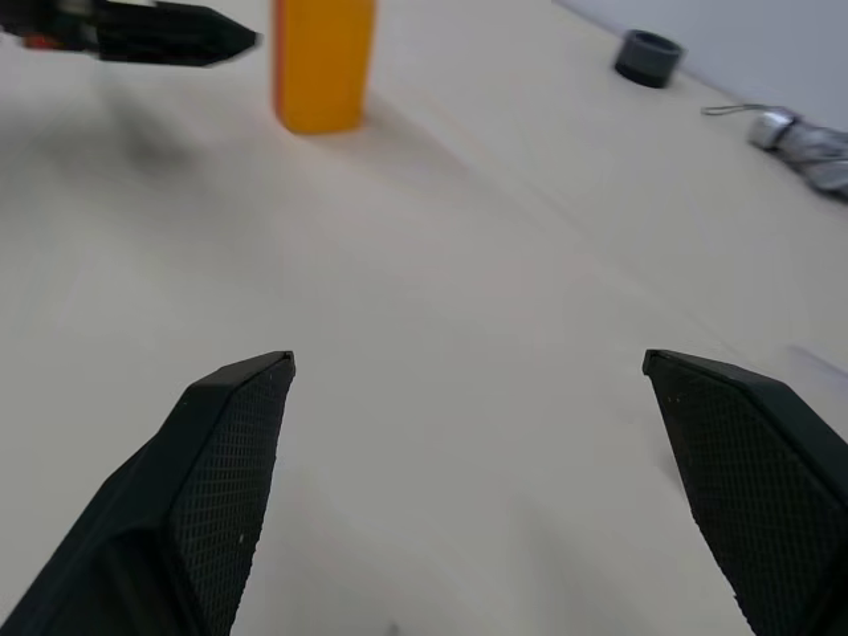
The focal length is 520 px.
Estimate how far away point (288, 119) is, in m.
0.350
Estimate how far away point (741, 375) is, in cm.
7.9
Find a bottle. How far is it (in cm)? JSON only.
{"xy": [322, 49], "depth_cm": 32.0}
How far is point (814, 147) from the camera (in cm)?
46.1
